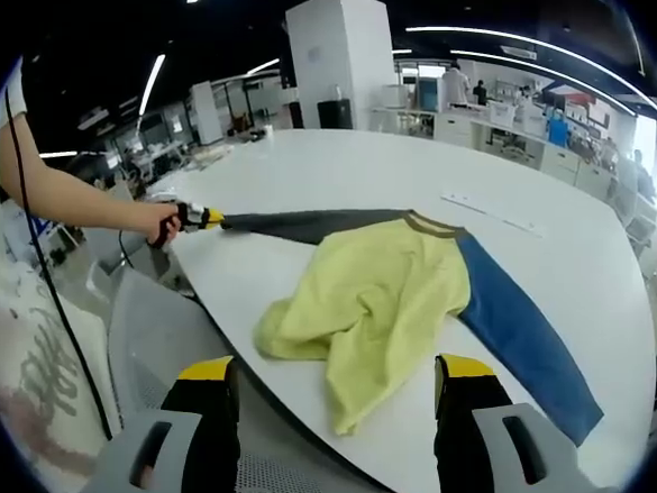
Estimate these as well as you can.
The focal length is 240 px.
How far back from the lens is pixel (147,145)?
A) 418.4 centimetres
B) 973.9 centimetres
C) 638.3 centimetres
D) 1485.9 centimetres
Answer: A
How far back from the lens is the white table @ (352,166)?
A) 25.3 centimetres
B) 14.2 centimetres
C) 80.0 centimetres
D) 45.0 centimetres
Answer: C
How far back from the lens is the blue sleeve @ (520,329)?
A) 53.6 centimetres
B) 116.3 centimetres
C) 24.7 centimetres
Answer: C
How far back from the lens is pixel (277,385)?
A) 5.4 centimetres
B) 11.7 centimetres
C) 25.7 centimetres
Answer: C
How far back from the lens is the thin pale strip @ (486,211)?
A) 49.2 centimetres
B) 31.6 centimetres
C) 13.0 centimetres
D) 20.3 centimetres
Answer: A
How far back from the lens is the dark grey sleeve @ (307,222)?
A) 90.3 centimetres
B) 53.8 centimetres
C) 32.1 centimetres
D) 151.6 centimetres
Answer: B
